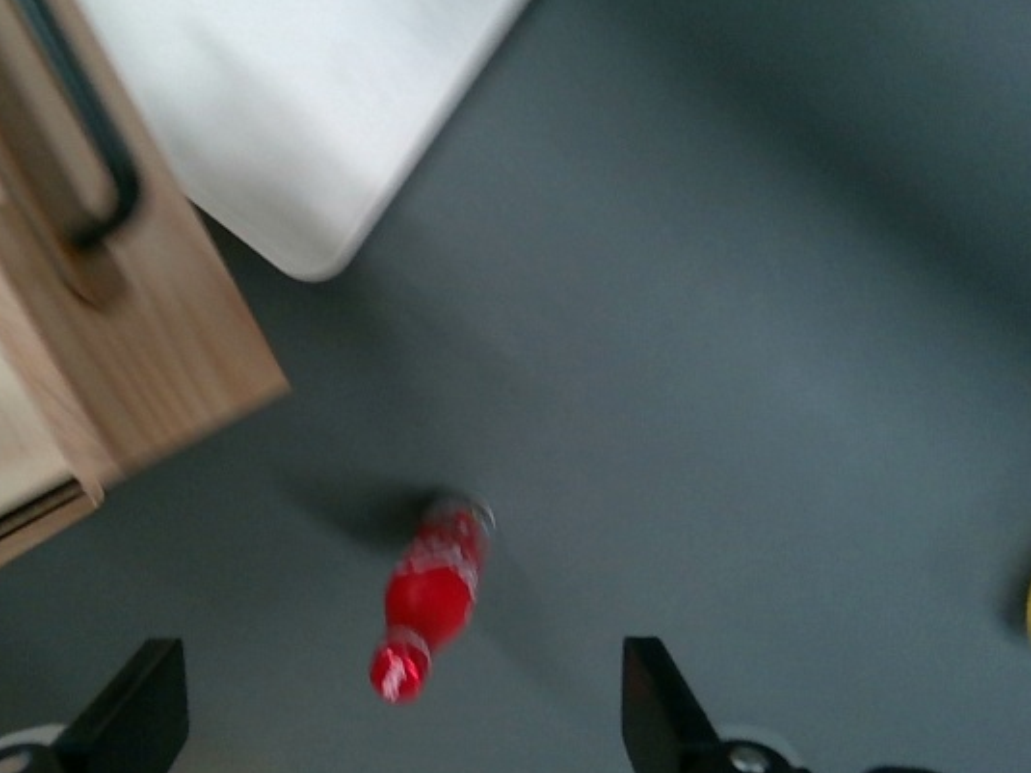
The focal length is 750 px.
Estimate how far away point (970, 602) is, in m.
0.488
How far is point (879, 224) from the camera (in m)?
0.443
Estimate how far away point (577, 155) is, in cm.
46.6
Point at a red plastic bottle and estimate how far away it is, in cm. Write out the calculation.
Position in the image: (430, 590)
Opposite edges: (388, 589), (470, 612)
Size in the image = √((470 − 388)² + (612 − 589)²) = 85 px
Actual size ≈ 5.0 cm
Depth = focal length × actual size ÷ size in the image = 750 × 5.0 ÷ 85 = 44.1 cm
